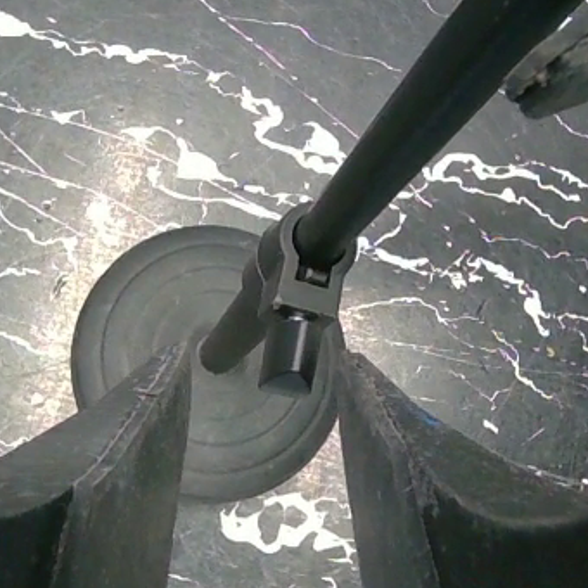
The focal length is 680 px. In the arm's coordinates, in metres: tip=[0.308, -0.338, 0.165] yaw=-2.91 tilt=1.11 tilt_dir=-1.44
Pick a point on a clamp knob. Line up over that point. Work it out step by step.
Clamp knob: pixel (291, 345)
Spot straight below the gripper: (261, 365)
Offset right in the image ≈ 0.006 m
Offset up in the image ≈ 0.005 m
Image right, in the arm's axes = (cos(yaw), sin(yaw)) = (cos(-2.91), sin(-2.91)) = (-0.973, -0.230)
Image up, in the arm's axes = (-sin(yaw), cos(yaw)) = (0.230, -0.973)
Move = offset right * image right + offset up * image up = 0.006 * (-0.973, -0.230) + 0.005 * (0.230, -0.973) = (-0.005, -0.006) m
Goal = tip + move = (0.308, -0.338) + (-0.005, -0.006) = (0.303, -0.344) m
Length of the move = sqrt((-0.005)^2 + (-0.006)^2) = 0.008 m
Lined up before the move (within 0.02 m)? 0.008 < 0.02, so yes
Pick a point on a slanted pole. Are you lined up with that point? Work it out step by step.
Slanted pole: pixel (455, 52)
Spot straight below the gripper: (261, 365)
Offset right in the image ≈ 0.011 m
Offset up in the image ≈ 0.034 m
Image right, in the arm's axes = (cos(yaw), sin(yaw)) = (cos(-2.91), sin(-2.91)) = (-0.973, -0.230)
Image up, in the arm's axes = (-sin(yaw), cos(yaw)) = (0.230, -0.973)
Move = offset right * image right + offset up * image up = 0.011 * (-0.973, -0.230) + 0.034 * (0.230, -0.973) = (-0.003, -0.036) m
Goal = tip + move = (0.308, -0.338) + (-0.003, -0.036) = (0.305, -0.374) m
Length of the move = sqrt((-0.003)^2 + (-0.036)^2) = 0.036 m
Lined up (within 0.02 m)? 0.036 >= 0.02, so no
